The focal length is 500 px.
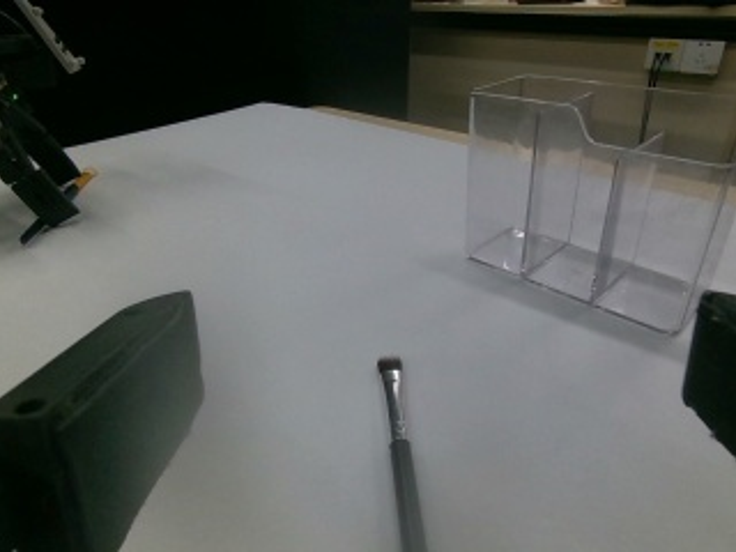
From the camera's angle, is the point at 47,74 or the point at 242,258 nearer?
the point at 242,258

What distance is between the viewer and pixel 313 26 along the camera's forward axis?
3.738 feet

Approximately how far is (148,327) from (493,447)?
0.480ft

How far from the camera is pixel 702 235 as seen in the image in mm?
203

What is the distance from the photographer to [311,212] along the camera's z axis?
1.263 ft

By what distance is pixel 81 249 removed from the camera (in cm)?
35.1

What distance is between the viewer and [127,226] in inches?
14.95

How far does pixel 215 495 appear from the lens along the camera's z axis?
0.576 ft

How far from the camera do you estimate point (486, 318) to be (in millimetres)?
254

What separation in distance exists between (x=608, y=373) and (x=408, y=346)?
0.090 metres

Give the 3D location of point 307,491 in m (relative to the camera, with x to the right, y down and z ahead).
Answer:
(-0.021, 0.074, 0.174)

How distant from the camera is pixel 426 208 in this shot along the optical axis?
381mm

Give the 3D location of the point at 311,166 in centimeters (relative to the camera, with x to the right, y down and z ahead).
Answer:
(-5.3, -10.4, 47.8)

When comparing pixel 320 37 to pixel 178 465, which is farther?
pixel 320 37

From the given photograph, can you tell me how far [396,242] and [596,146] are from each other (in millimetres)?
147

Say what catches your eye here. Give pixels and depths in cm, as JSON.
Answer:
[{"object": "thin black brush", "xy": [403, 458], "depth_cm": 17.7}]

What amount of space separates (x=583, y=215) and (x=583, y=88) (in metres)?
0.082

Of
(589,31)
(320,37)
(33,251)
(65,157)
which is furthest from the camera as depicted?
(320,37)
